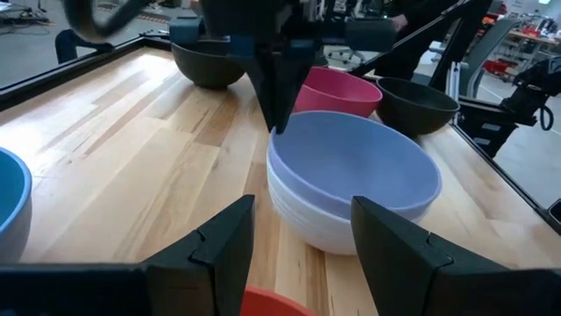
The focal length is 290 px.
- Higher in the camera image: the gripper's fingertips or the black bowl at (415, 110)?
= the black bowl at (415, 110)
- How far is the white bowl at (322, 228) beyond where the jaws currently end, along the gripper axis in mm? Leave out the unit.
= 89
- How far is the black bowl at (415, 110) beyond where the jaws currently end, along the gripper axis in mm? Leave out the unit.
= 364
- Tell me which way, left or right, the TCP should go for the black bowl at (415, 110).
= right
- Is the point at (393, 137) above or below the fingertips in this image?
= above
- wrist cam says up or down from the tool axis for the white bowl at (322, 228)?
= down
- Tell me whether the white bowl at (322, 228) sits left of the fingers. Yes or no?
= no
